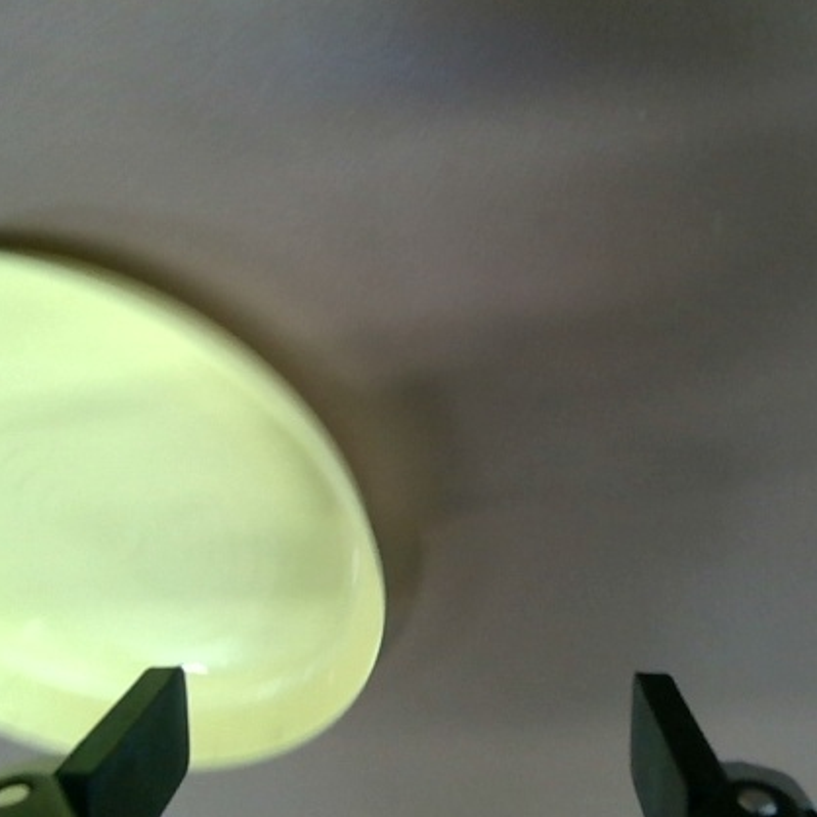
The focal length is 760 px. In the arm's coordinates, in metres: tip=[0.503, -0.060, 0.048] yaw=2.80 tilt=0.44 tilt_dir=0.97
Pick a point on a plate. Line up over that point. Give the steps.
Plate: at (73, 509)
Going straight down, the gripper lands at: (448, 525)
Gap right in the picture ≈ -0.113 m
Gap up in the picture ≈ -0.002 m
Picture right, in the arm's axes = (cos(yaw), sin(yaw)) = (cos(2.80), sin(2.80)) = (-0.942, 0.335)
Picture up, in the arm's axes = (-sin(yaw), cos(yaw)) = (-0.335, -0.942)
Move = gap right · picture right + gap up · picture up = -0.113 · (-0.942, 0.335) + (-0.002) · (-0.335, -0.942) = (0.107, -0.036) m
Goal = tip + move = (0.503, -0.060) + (0.107, -0.036) = (0.610, -0.096) m
Length of the move = √(0.107² + (-0.036)²) = 0.113 m
Already lined up (within 0.02 m)? 0.113 ≥ 0.02, so no
